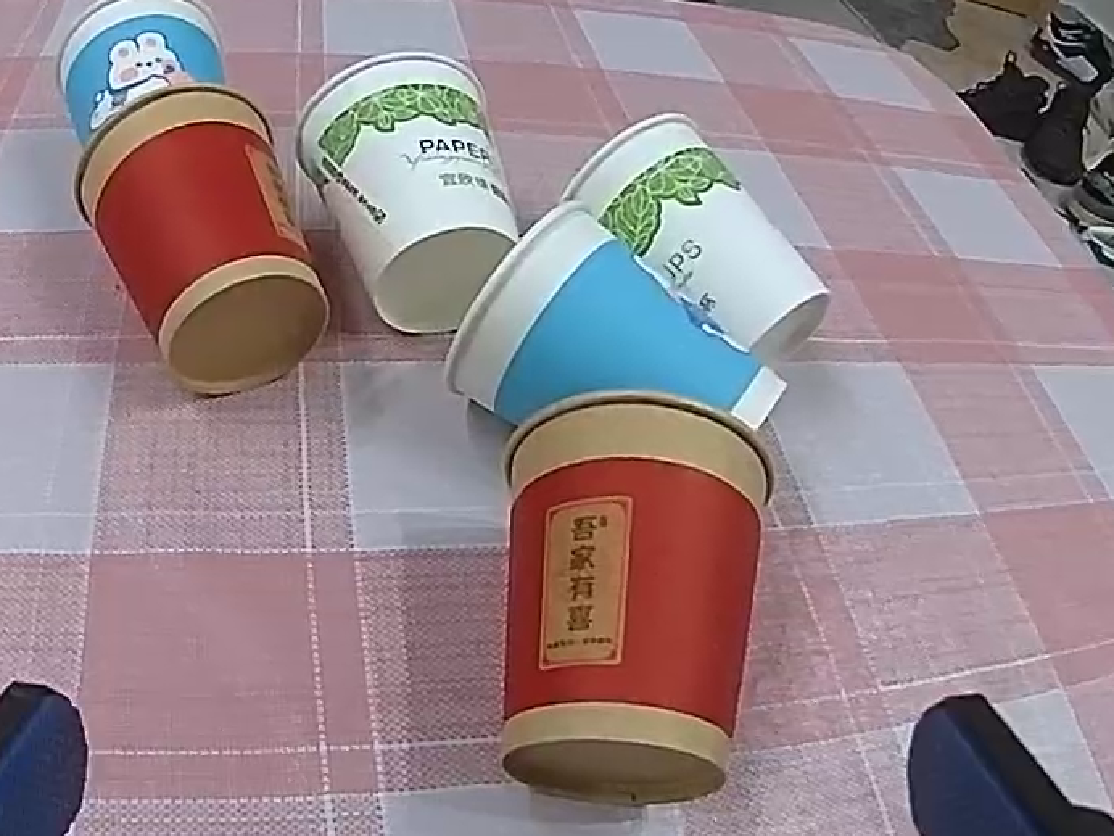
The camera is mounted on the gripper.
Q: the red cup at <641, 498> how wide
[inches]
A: 2.3 inches.
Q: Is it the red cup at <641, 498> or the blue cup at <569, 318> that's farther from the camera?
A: The blue cup.
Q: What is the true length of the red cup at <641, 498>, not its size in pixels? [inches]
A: 3.9 inches.
